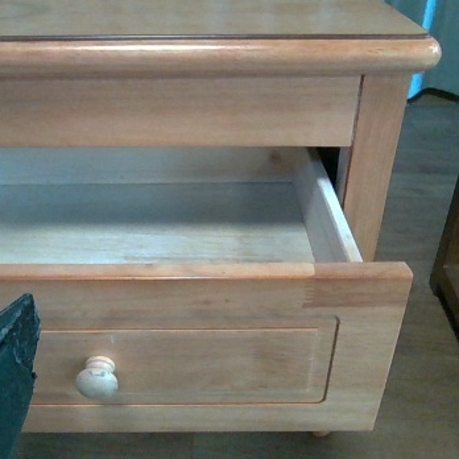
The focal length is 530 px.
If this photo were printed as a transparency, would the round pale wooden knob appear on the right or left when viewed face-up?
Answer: left
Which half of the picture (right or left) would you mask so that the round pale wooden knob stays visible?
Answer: right
